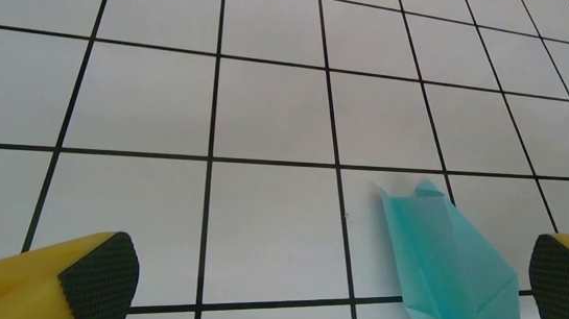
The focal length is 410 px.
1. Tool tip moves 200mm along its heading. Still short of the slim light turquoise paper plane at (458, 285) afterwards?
Nope.
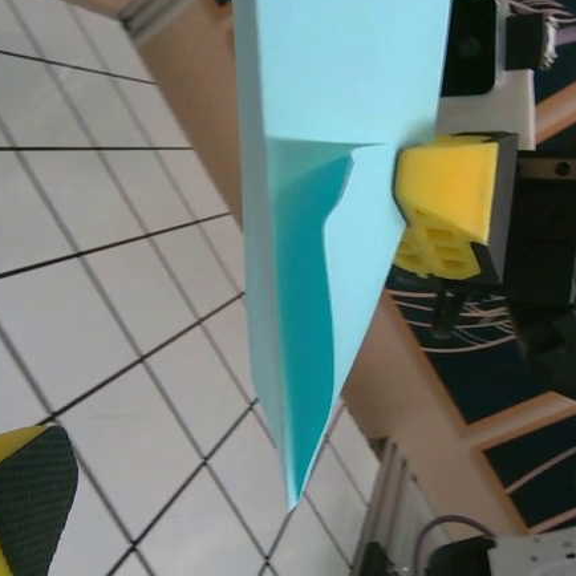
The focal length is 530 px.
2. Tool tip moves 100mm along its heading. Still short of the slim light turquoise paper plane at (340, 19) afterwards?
Nope.
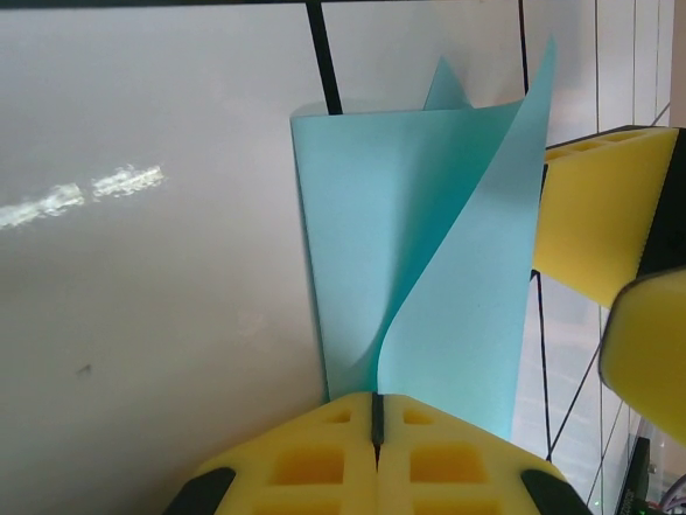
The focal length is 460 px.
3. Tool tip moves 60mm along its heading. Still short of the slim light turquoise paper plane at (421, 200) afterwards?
Nope.
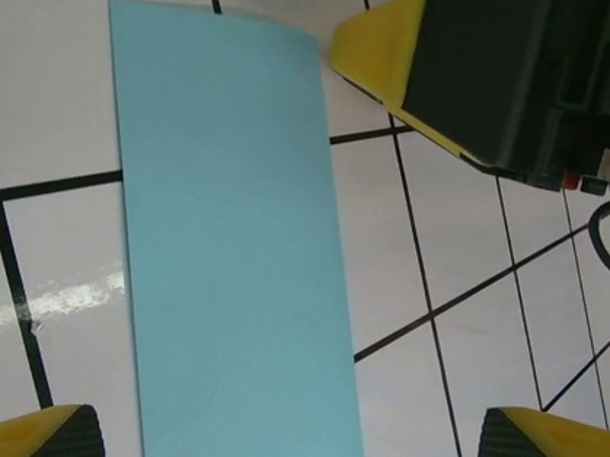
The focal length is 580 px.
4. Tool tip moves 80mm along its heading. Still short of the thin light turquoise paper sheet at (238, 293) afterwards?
Yep.
